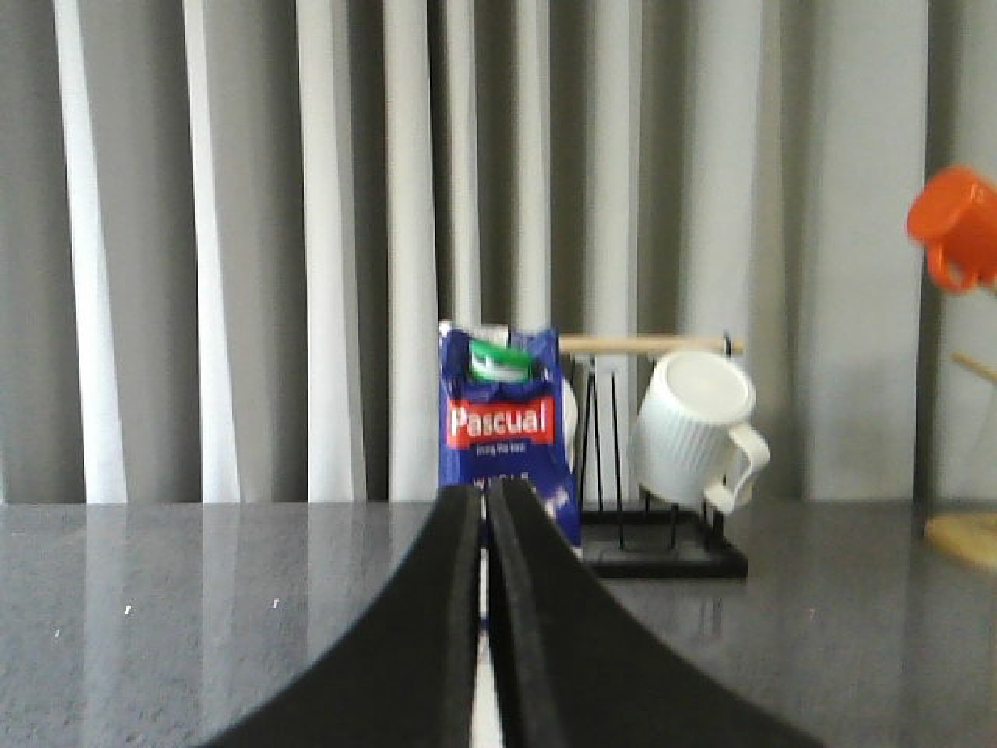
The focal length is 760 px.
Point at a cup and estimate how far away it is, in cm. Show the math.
Location: (690, 429)
Edges: (681, 503), (729, 360)
Size in the image = √((729 − 681)² + (503 − 360)²) = 151 px
Physical size ≈ 11.9 cm
Depth = focal length × physical size ÷ size in the image = 760 × 11.9 ÷ 151 = 59.9 cm
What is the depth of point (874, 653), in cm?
46.7
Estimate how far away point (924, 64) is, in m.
0.763
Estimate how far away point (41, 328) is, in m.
0.787
